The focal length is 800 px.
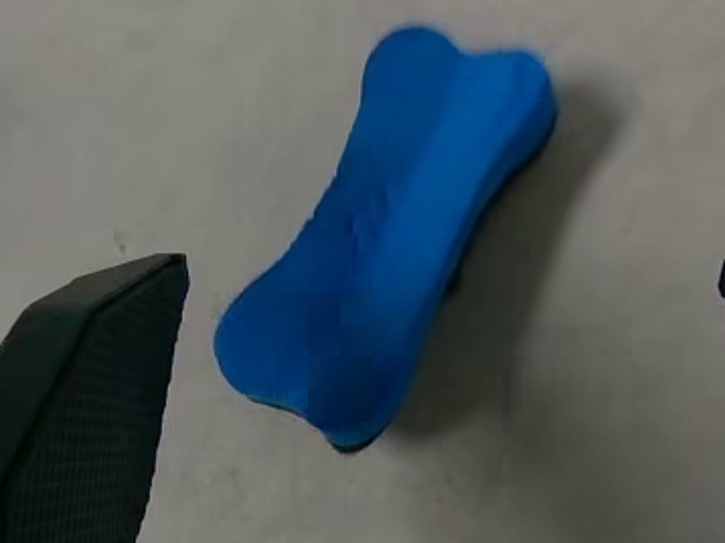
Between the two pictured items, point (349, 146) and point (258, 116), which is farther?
point (258, 116)

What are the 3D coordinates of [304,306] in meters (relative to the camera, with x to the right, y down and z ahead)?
(-0.009, 0.005, 0.130)

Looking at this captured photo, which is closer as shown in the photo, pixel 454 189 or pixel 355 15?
pixel 454 189

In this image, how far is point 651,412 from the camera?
0.132 meters

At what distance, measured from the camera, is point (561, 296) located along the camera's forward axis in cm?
14.1

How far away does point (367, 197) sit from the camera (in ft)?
0.442

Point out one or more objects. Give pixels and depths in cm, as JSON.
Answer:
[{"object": "small blue bone-shaped eraser", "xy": [383, 238], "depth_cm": 13.1}]

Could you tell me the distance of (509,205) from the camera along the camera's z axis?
148 millimetres

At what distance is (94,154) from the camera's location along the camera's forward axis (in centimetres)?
17.5

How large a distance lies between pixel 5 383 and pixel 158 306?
0.026 meters

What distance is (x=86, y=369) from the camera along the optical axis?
0.072 meters

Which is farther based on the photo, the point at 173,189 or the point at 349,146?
the point at 173,189

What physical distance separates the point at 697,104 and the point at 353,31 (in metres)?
0.072

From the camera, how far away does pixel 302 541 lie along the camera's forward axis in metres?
0.142

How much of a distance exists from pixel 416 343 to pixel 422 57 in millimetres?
51

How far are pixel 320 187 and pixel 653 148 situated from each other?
0.064 m

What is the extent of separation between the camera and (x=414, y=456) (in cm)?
14.1

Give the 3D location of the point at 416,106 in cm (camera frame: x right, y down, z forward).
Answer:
(0.9, -2.9, 13.8)
